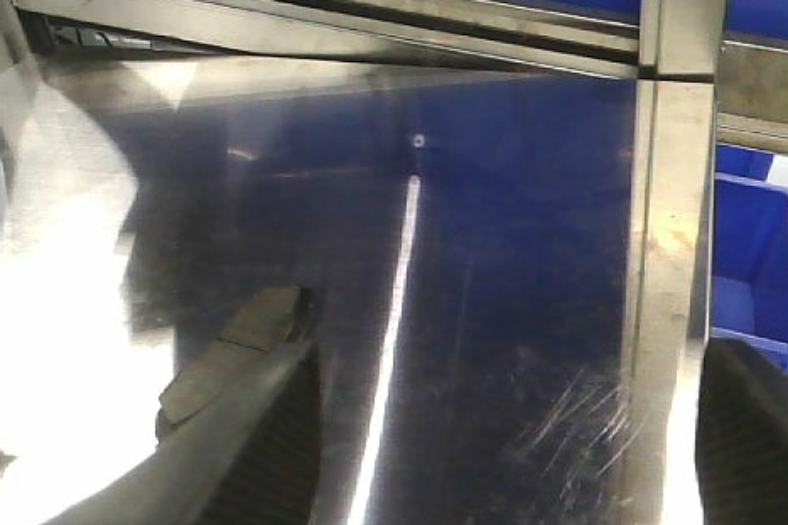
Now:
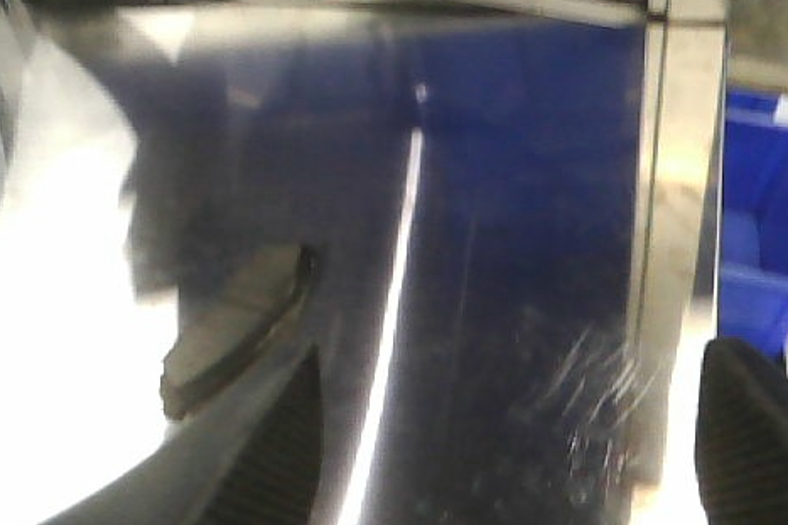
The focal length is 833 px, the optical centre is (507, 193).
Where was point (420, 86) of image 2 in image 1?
[418, 137]
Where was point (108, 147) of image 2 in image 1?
[109, 192]
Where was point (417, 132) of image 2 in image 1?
[415, 180]
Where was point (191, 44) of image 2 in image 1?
[193, 94]
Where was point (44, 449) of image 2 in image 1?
[38, 487]
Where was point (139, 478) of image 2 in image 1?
on the gripper
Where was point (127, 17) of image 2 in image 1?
[132, 68]
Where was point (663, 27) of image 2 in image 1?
[654, 81]
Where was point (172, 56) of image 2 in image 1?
[175, 105]
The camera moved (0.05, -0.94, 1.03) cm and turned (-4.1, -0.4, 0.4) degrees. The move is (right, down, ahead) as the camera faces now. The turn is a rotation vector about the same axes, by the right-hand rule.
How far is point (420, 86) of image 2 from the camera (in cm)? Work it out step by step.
In image 1: (418, 137)
Lens distortion: small
Corrected for the turn = (418, 137) rotated by (4.1, 0.4, -0.4) degrees = (423, 77)
Disparity in y = 77 - 86 = -9 px, too small to triangulate
Depth ≈ 60.6 cm
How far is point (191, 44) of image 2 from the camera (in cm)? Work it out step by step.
In image 1: (193, 94)
Lens distortion: small
Corrected for the turn = (193, 94) rotated by (4.1, 0.4, -0.4) degrees = (195, 35)
Disparity in y = 35 - 44 = -9 px, too small to triangulate
Depth ≈ 66.5 cm
